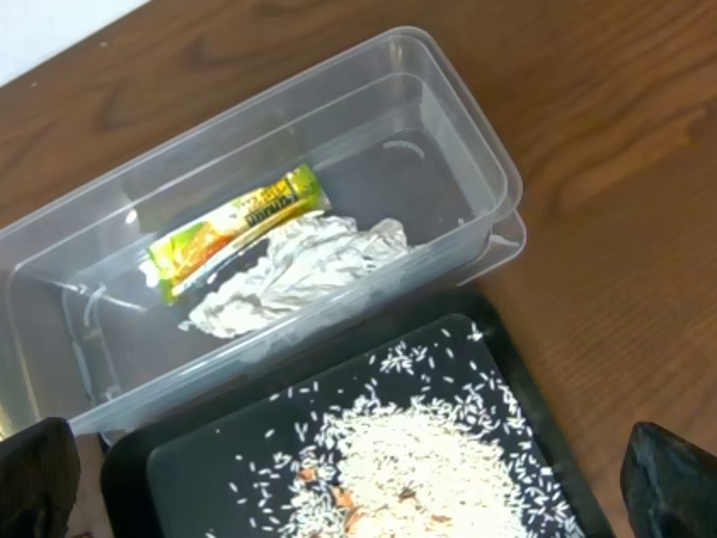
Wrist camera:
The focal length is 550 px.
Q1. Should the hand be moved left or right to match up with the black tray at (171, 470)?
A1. Left.

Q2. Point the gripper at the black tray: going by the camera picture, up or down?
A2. Down.

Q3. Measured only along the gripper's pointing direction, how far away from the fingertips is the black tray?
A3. Approx. 211 mm.

